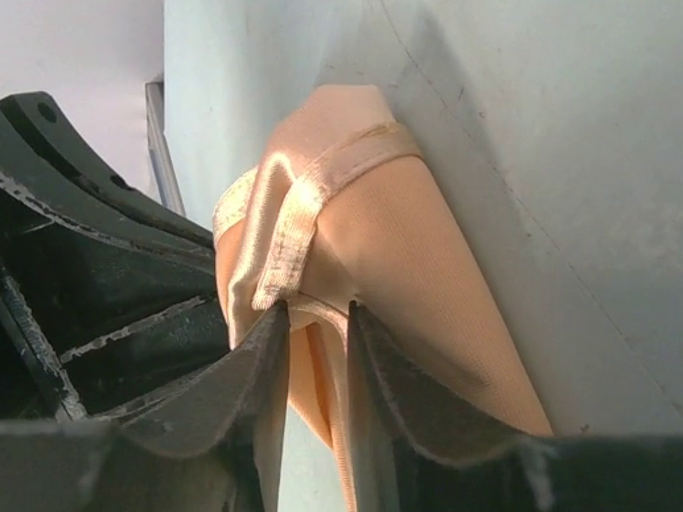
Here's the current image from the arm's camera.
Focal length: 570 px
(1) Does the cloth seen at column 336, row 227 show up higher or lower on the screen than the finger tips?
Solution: Higher.
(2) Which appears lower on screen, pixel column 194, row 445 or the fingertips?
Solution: Pixel column 194, row 445.
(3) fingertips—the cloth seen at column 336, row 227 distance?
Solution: ~1.7 inches.
